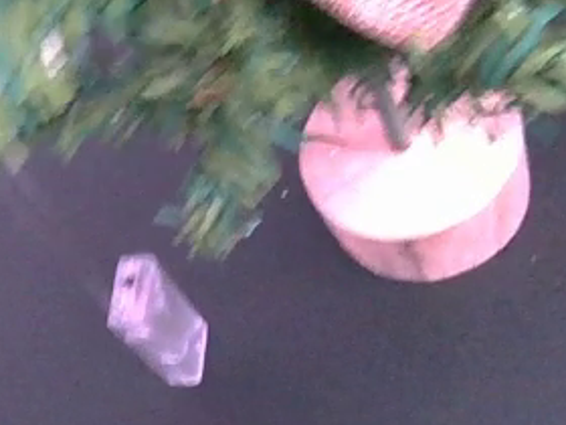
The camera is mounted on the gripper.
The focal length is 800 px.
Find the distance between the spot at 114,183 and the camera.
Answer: Approximately 466 millimeters.
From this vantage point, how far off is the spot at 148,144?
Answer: That's 470 millimeters.
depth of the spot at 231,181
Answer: About 174 millimeters from the camera.
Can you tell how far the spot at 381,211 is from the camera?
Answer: I'd say 347 millimeters.
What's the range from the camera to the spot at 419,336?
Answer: 371 millimeters, roughly.
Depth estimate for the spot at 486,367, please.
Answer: 357 millimeters or so.
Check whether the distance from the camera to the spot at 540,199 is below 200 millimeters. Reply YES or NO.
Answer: NO.
